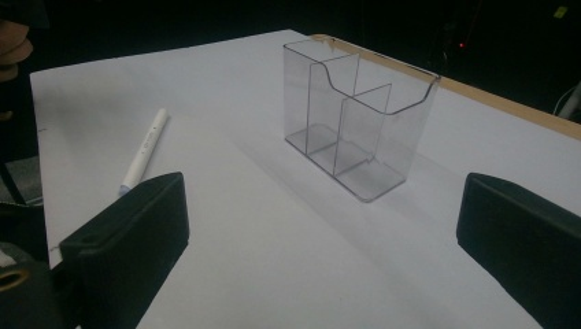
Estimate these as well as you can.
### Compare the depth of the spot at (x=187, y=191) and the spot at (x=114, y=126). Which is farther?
The spot at (x=114, y=126) is the farther one.

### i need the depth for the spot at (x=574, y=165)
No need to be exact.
The depth is 31 centimetres.

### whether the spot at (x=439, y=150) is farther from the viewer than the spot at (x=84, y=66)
no

